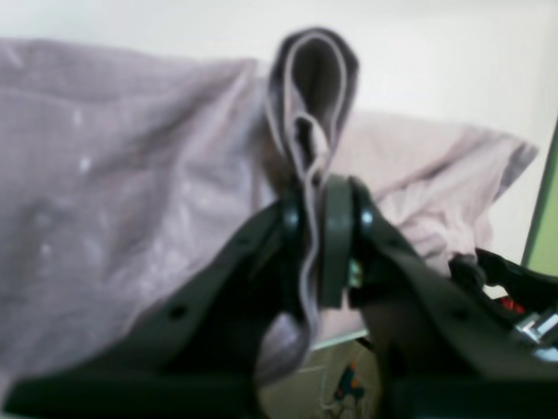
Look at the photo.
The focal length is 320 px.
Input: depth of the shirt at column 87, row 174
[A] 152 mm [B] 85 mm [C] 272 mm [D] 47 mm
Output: [A] 152 mm
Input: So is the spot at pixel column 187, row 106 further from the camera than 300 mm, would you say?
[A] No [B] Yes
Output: [A] No
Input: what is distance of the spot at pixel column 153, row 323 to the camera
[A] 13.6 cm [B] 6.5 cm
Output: [B] 6.5 cm
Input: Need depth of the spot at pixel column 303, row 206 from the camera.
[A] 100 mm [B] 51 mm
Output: [A] 100 mm
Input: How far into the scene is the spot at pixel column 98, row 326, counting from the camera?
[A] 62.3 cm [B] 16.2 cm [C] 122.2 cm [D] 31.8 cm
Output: [B] 16.2 cm
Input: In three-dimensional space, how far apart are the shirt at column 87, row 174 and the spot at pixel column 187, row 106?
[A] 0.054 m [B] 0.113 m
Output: [A] 0.054 m
